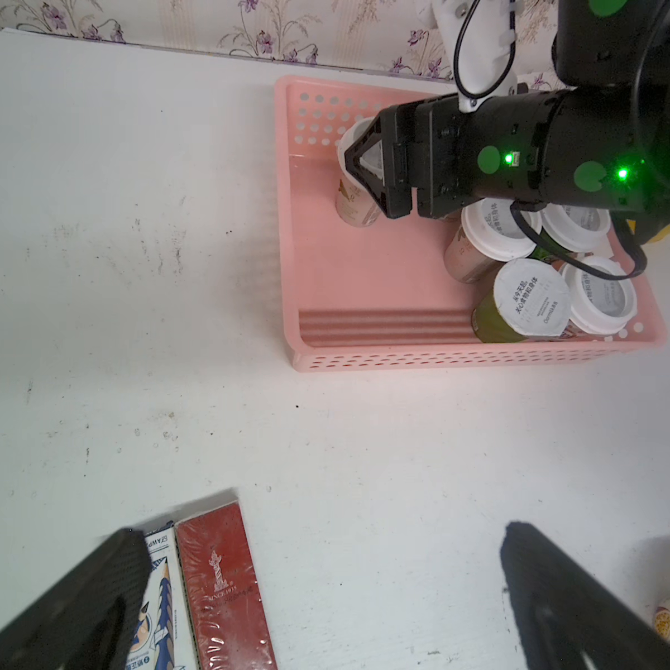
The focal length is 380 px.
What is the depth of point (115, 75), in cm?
41.5
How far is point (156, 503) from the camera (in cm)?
28.6
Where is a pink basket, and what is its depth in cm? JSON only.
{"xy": [377, 308], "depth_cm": 37.6}
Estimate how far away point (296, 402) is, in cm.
33.2
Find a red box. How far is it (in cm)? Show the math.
Location: (213, 545)
Opposite edges: (188, 601), (258, 585)
Size in pixels = √((258 - 188)² + (601 - 585)²) = 72 px
Physical size ≈ 4.7 cm
Distance = focal length × physical size / size in pixels = 380 × 4.7 / 72 = 24.8 cm
